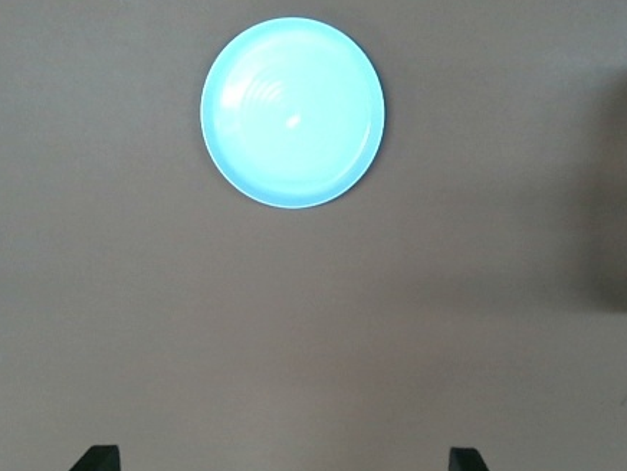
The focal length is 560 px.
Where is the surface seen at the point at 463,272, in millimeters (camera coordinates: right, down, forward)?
(163, 41, 603)

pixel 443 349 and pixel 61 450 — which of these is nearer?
pixel 443 349

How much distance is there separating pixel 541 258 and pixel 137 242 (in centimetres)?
44.1

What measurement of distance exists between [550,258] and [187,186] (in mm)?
397

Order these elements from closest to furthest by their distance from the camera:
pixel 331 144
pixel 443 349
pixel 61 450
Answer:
pixel 331 144
pixel 443 349
pixel 61 450

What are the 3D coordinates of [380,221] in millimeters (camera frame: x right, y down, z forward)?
(72, -15, 598)

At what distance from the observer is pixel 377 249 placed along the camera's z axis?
1.981ft

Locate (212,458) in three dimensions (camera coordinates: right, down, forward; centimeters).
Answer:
(-12.3, 27.1, 66.3)

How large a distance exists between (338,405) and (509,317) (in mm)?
218

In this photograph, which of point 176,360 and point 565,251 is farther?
point 176,360

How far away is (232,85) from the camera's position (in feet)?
1.876

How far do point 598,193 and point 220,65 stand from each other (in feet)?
1.345

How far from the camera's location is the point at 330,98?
570mm

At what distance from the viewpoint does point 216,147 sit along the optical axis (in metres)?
0.582

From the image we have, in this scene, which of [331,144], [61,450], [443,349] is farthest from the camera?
[61,450]

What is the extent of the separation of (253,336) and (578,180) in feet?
1.272

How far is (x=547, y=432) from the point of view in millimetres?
631

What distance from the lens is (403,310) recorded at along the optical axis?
614 mm

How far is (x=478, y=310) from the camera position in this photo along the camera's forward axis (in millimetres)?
609

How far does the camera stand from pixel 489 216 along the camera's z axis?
59.0 centimetres

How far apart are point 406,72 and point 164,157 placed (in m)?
0.266

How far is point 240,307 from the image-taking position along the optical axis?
62.5cm

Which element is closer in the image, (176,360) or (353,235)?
(353,235)
